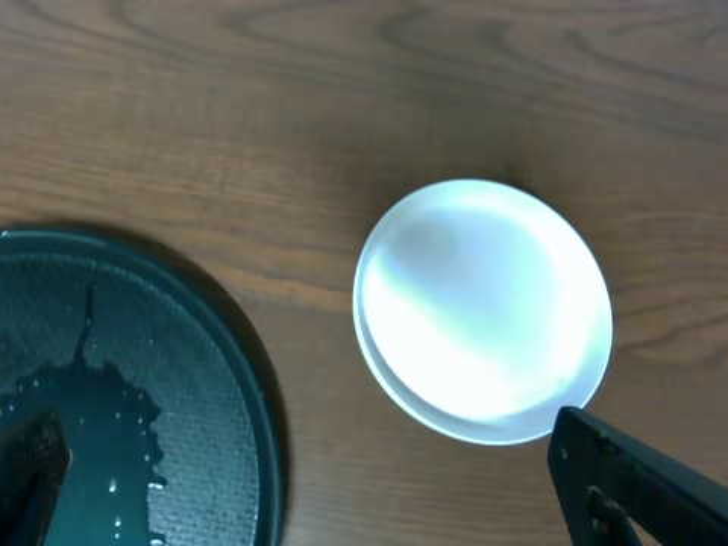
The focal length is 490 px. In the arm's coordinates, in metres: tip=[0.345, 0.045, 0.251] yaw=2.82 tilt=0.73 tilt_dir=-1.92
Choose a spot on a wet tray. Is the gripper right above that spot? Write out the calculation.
Wet tray: pixel (190, 401)
Going straight down, the gripper lands at: (289, 431)
Gap right in the image ≈ -0.070 m
Gap up in the image ≈ 0.019 m
Image right, in the arm's axes = (cos(yaw), sin(yaw)) = (cos(2.82), sin(2.82)) = (-0.949, 0.316)
Image up, in the arm's axes = (-sin(yaw), cos(yaw)) = (-0.316, -0.949)
Move = gap right * image right + gap up * image up = -0.070 * (-0.949, 0.316) + 0.019 * (-0.316, -0.949) = (0.060, -0.040) m
Goal = tip + move = (0.345, 0.045) + (0.060, -0.040) = (0.405, 0.005) m
Length of the move = sqrt(0.060^2 + (-0.040)^2) = 0.072 m
Lined up (within 0.02 m)? 0.072 >= 0.02, so no
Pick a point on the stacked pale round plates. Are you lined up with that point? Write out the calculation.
Stacked pale round plates: pixel (484, 310)
Going straight down, the gripper lands at: (289, 431)
Gap right in the image ≈ 0.141 m
Gap up in the image ≈ 0.086 m
Image right, in the arm's axes = (cos(yaw), sin(yaw)) = (cos(2.82), sin(2.82)) = (-0.949, 0.316)
Image up, in the arm's axes = (-sin(yaw), cos(yaw)) = (-0.316, -0.949)
Move = gap right * image right + gap up * image up = 0.141 * (-0.949, 0.316) + 0.086 * (-0.316, -0.949) = (-0.161, -0.037) m
Goal = tip + move = (0.345, 0.045) + (-0.161, -0.037) = (0.184, 0.008) m
Length of the move = sqrt((-0.161)^2 + (-0.037)^2) = 0.165 m
Lined up (within 0.02 m)? 0.165 >= 0.02, so no
